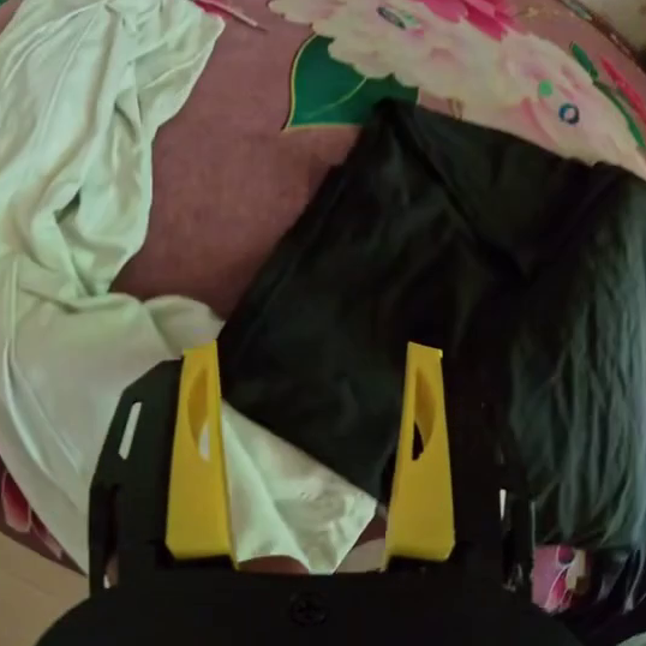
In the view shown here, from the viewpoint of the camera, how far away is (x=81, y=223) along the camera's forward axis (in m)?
0.18

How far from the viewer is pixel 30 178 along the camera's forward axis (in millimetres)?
166

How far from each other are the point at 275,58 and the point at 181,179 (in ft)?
0.61

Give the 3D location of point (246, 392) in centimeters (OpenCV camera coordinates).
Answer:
(-4.2, 3.7, 17.9)

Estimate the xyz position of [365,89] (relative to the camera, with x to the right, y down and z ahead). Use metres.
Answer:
(0.044, -0.236, 0.297)

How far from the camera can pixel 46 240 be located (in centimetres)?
16.5

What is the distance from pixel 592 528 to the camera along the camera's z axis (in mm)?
221

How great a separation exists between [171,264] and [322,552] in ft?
0.68

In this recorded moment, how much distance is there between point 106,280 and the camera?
0.19 metres

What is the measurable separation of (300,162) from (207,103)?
106mm

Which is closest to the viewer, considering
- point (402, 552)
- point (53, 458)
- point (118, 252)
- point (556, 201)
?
point (402, 552)

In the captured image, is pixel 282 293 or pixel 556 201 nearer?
pixel 282 293

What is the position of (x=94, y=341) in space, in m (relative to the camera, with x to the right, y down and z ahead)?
(-0.120, 0.008, 0.153)

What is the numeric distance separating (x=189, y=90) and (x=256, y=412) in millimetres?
276

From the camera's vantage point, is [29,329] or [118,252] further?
[118,252]

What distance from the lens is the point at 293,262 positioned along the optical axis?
8.78 inches

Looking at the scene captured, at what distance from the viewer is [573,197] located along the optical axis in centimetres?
31.3

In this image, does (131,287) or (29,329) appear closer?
(29,329)

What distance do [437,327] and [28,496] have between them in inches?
12.03

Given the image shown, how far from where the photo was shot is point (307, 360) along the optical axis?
199 mm

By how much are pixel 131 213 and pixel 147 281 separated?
0.158 feet

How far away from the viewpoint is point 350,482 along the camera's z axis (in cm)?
17.8

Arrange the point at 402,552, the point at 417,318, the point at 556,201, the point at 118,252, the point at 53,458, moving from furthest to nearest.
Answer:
the point at 556,201
the point at 417,318
the point at 118,252
the point at 53,458
the point at 402,552
